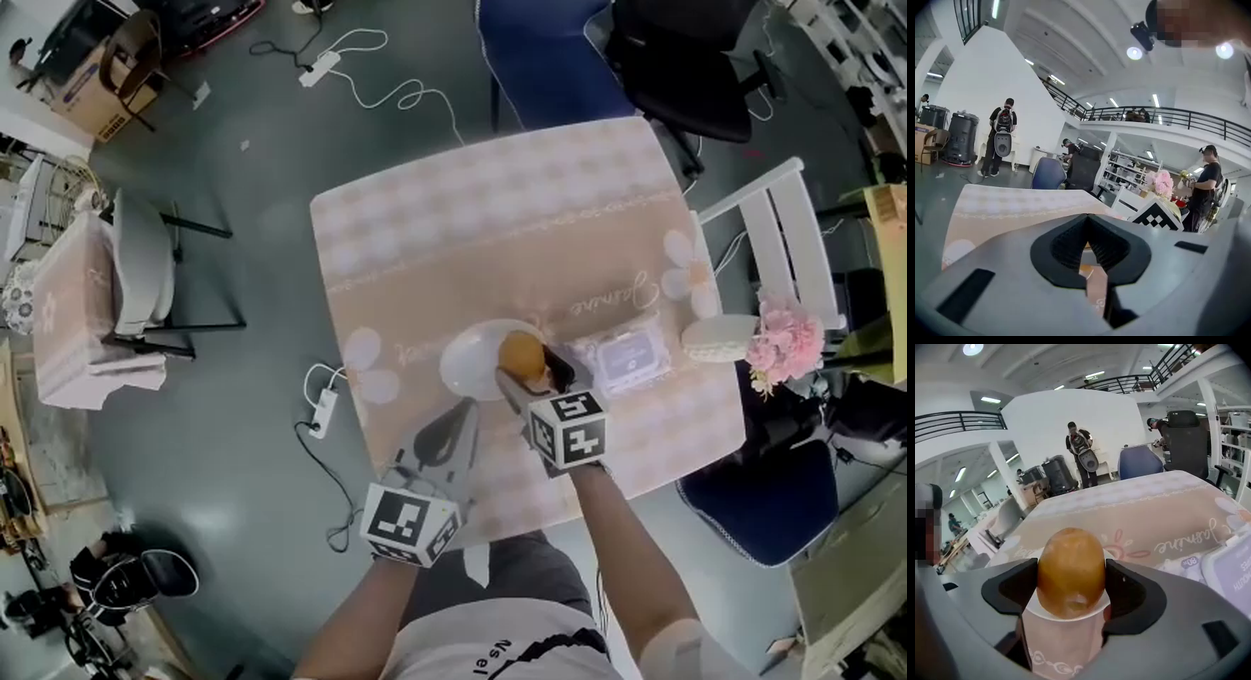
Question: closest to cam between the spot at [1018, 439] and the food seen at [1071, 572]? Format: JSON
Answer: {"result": "food seen at [1071, 572]"}

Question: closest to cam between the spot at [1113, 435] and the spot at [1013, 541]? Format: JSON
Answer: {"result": "spot at [1013, 541]"}

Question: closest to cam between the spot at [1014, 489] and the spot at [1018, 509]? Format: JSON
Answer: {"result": "spot at [1018, 509]"}

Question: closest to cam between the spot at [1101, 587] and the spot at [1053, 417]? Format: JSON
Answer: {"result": "spot at [1101, 587]"}

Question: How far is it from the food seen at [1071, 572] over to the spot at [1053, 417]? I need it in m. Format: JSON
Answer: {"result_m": 3.33}

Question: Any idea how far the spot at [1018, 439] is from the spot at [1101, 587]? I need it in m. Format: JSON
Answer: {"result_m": 3.88}

